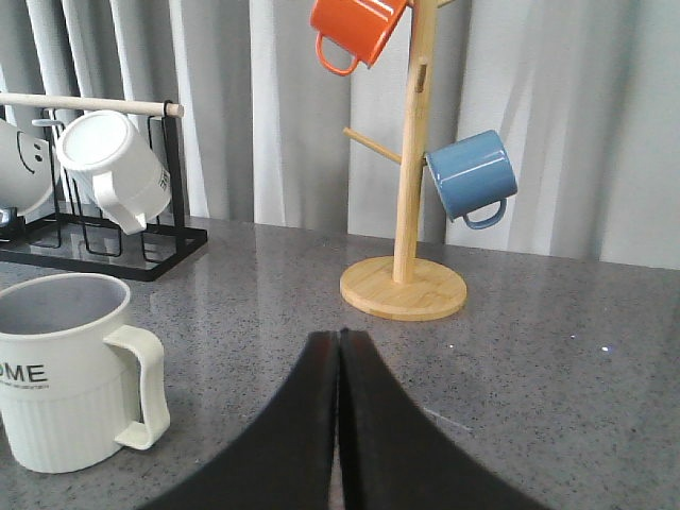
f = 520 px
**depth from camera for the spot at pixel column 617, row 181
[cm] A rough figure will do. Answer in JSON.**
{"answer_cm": 62}

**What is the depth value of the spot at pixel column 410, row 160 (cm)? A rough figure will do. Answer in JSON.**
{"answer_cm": 50}

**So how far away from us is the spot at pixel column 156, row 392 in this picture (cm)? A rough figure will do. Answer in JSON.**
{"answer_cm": 32}

